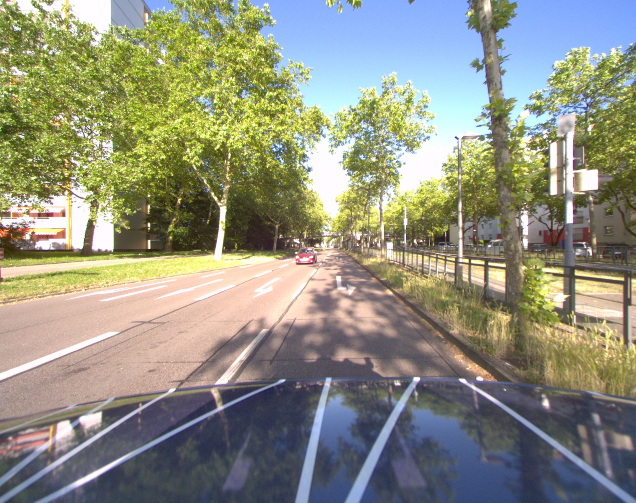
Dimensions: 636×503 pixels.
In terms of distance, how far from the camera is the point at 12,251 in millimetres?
17816

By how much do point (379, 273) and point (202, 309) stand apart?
7.59 m

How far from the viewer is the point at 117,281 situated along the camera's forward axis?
40.0 ft

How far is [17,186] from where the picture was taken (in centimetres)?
1340

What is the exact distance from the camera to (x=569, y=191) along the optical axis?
472 centimetres

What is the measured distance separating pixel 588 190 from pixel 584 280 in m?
2.41

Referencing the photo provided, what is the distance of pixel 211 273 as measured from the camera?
1703 cm

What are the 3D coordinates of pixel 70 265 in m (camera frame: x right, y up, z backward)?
(-15.33, -0.83, -16.86)

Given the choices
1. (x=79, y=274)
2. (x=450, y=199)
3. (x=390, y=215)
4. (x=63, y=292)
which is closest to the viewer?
(x=63, y=292)

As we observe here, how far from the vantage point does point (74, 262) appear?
17589 millimetres

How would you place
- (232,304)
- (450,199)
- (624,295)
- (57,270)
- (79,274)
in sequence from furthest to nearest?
(450,199), (57,270), (79,274), (232,304), (624,295)

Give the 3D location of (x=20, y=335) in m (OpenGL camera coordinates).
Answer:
(-6.28, -1.76, -5.81)

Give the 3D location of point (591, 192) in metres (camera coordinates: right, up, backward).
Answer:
(5.04, 1.08, -4.57)

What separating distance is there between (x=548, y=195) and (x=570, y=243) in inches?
42.6

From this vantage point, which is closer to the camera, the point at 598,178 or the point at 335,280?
the point at 598,178

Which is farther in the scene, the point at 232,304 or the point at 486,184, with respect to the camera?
the point at 486,184

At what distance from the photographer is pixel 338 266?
20065 mm

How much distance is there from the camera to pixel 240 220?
45.7 m

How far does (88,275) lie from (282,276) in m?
9.13

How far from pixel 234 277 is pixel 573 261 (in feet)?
46.2

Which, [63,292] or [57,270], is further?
[57,270]

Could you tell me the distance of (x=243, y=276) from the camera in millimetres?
15203

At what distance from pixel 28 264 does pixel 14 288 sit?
8055 millimetres
